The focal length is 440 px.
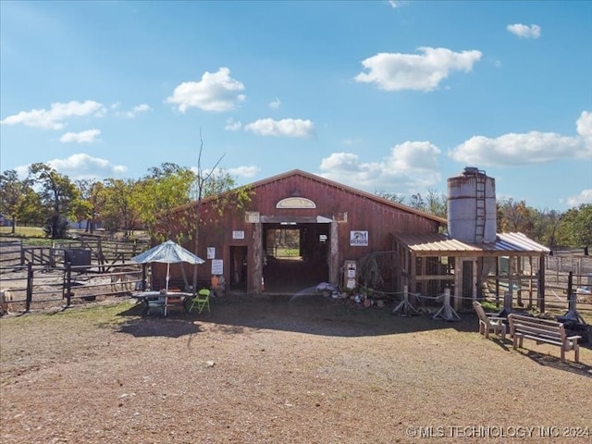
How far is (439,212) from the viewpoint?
140 ft

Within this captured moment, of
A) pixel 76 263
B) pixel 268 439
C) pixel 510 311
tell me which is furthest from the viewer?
pixel 76 263

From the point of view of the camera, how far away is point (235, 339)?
35.2 ft

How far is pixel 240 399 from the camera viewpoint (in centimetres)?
674

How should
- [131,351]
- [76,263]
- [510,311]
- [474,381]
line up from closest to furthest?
[474,381] → [131,351] → [510,311] → [76,263]

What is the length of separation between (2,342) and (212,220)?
8.13 meters

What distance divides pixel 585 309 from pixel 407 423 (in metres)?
12.4

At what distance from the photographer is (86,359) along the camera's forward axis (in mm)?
8805

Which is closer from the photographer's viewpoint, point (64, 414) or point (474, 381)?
point (64, 414)

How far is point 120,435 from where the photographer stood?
18.1ft

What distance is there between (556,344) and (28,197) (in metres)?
49.5

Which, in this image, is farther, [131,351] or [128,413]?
[131,351]

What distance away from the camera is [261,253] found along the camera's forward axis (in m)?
16.9

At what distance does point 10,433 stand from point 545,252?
14722 mm

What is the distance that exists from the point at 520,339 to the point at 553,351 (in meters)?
0.74

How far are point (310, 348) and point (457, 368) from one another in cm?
315

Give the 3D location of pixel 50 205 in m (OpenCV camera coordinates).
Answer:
(-25.99, -1.71, 46.28)

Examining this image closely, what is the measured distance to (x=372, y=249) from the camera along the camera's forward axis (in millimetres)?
16891

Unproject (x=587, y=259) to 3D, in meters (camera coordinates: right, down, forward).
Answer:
(17.98, 2.31, 26.94)

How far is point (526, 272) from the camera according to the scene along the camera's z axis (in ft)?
87.1

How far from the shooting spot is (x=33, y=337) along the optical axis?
10.5 metres

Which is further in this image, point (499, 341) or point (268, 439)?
point (499, 341)

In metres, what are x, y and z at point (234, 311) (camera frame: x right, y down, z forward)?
(-2.01, 2.91, 14.26)
